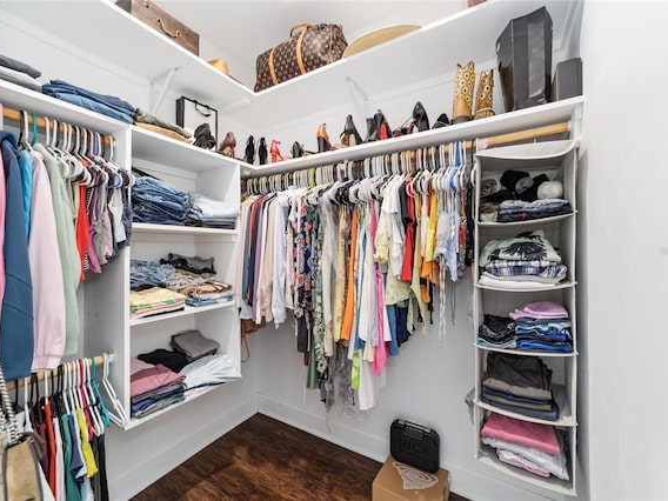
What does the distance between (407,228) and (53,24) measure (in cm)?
177

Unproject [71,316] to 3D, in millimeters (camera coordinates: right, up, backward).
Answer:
(-936, -236, -998)

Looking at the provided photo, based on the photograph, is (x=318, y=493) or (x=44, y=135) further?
(x=318, y=493)

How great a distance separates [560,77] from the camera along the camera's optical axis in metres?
1.11

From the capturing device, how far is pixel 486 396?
3.77ft

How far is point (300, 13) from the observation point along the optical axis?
70.5 inches

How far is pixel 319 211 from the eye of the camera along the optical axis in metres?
1.51

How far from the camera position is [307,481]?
1.60 metres

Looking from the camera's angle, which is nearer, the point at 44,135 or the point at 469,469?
the point at 44,135

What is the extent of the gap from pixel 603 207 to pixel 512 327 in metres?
0.52

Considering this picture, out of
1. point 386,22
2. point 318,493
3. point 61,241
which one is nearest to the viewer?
point 61,241

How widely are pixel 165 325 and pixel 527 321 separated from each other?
72.4 inches

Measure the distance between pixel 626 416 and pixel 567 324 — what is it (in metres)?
0.44

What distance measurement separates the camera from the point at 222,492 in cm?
152

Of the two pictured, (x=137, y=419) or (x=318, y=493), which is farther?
(x=318, y=493)

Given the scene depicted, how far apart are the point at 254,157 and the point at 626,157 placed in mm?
1789

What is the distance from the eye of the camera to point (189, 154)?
152 centimetres

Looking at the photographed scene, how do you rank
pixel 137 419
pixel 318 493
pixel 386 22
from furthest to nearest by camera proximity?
pixel 386 22 > pixel 318 493 > pixel 137 419

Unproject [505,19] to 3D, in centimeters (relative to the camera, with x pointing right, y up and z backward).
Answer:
(70, 95, -121)

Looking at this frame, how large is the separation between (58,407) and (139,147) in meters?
1.17

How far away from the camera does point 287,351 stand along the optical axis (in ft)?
7.05

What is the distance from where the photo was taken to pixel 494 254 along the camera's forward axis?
119 cm

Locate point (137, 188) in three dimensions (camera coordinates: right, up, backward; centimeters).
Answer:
(-90, 28, -129)
